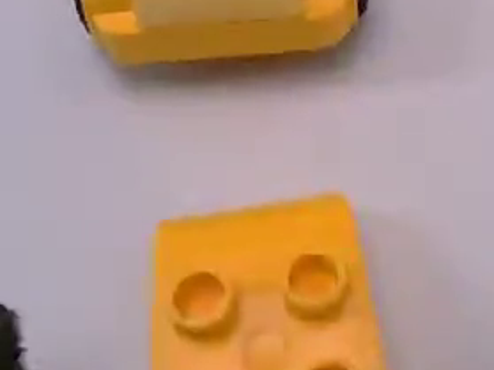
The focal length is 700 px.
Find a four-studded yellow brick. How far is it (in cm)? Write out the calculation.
Location: (278, 363)
Endpoints: (151, 351), (381, 348)
Apparent span = sqrt((381 - 151)^2 + (351 - 348)^2) = 230 px
Physical span: about 3.2 cm
Distance from the camera = focal length * physical span / apparent span = 700 * 3.2 / 230 = 9.7 cm
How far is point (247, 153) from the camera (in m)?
0.142
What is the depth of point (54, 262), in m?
0.127
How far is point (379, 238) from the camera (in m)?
0.130
